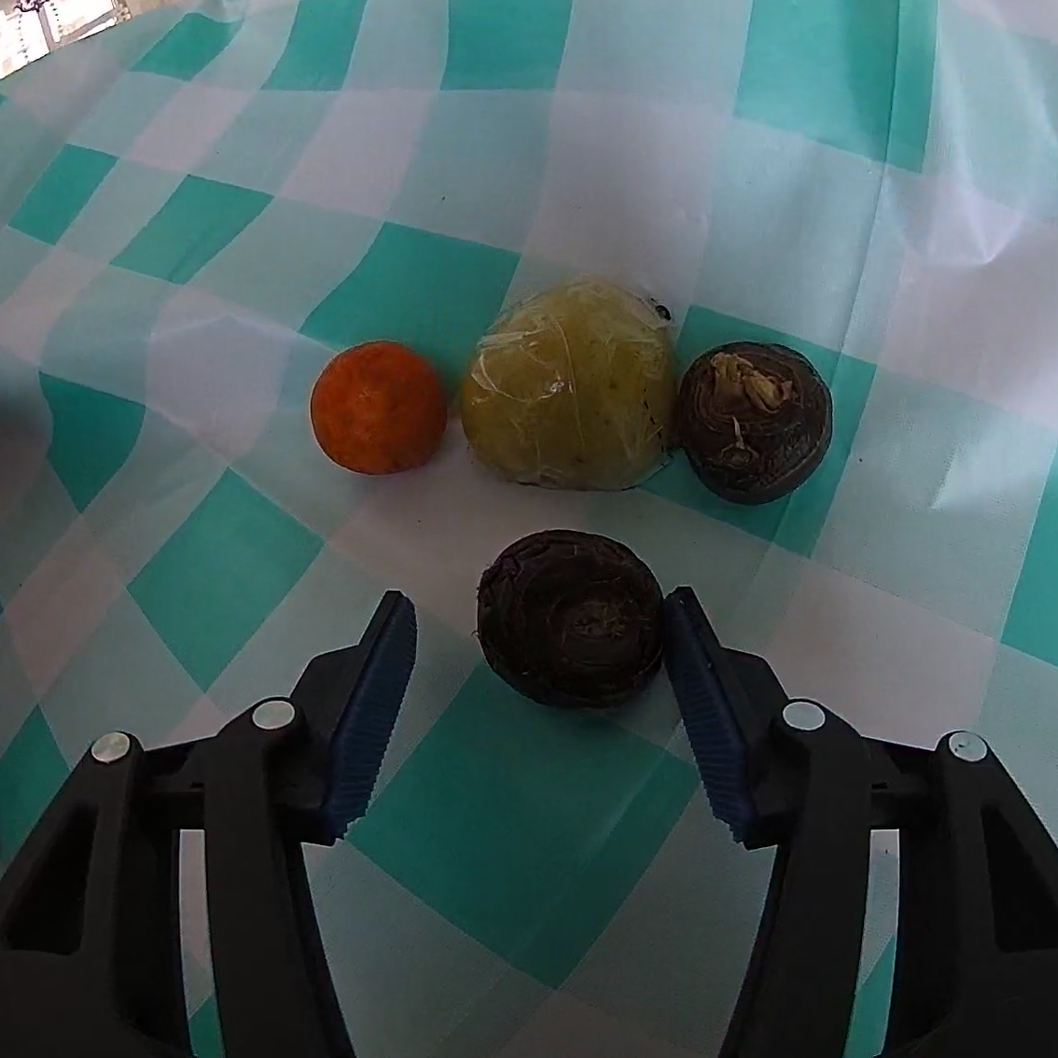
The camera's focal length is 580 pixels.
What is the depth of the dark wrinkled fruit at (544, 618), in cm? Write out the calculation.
True size ≈ 3.6 cm
Edge pixels: (478, 618), (660, 618)
Size in the image = 660 - 478 = 182 px
Distance = focal length * true size / size in the image = 580 * 3.6 / 182 = 11.5 cm
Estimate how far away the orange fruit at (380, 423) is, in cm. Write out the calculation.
True size ≈ 3.6 cm
Edge pixels: (365, 344), (390, 472)
Size in the image = sqrt((390 - 365)^2 + (472 - 344)^2) = 130 px
Distance = focal length * true size / size in the image = 580 * 3.6 / 130 = 16.1 cm
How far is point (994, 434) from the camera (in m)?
0.11
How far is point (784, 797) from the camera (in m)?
0.06
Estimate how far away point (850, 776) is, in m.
0.06
